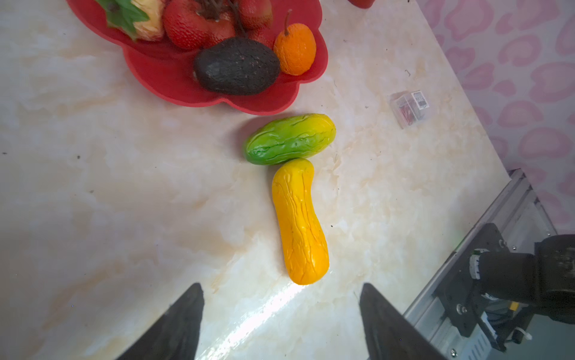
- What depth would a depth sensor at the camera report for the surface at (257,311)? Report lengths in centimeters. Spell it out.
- Twenty centimetres
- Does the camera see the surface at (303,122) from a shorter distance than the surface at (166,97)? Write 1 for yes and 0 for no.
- 0
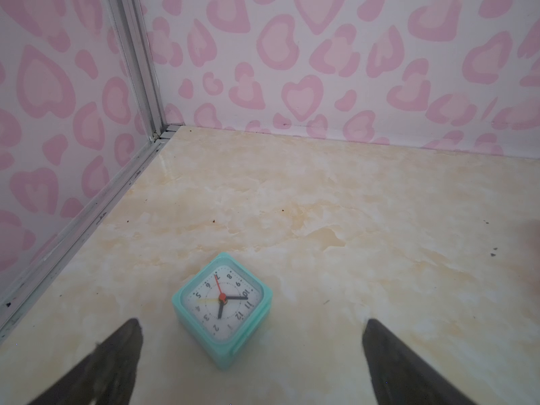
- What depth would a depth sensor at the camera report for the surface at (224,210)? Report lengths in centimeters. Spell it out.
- Twenty-eight centimetres
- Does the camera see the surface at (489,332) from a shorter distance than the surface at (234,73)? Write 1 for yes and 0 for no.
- 1
